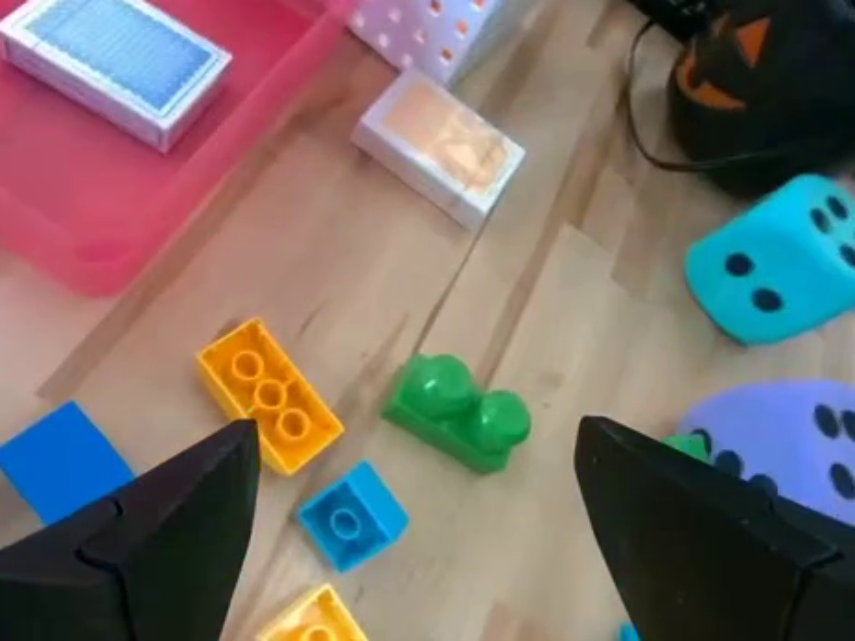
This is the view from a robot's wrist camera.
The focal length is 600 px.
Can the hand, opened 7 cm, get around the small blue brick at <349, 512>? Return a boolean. True
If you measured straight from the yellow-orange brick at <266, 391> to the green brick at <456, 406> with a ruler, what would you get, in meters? 0.085 m
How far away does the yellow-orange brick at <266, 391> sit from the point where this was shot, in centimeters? 25.8 cm
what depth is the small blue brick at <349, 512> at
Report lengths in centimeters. 24.2 cm
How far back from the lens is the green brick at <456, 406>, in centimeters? 27.0 cm
